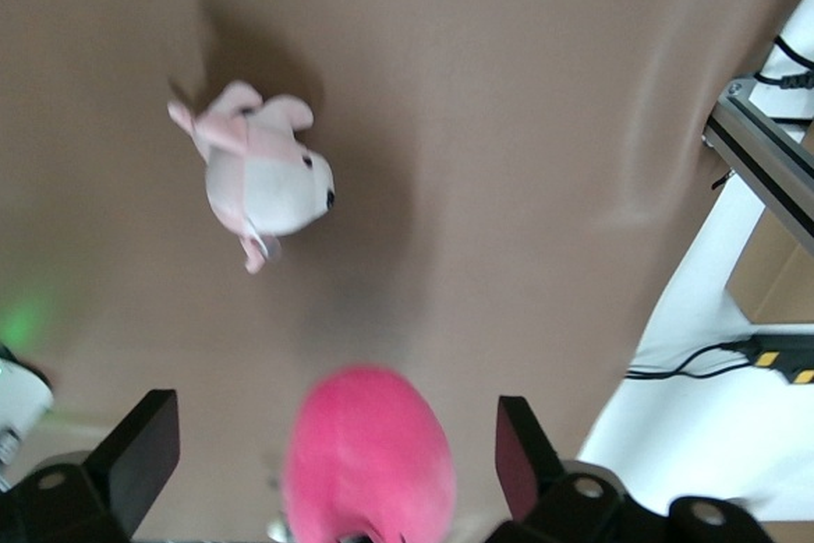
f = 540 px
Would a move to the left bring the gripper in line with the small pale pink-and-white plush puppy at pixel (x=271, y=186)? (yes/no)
yes

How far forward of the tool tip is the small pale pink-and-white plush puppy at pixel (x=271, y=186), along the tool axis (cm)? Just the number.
39.5

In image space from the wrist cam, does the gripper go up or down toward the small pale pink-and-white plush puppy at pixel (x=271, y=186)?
up

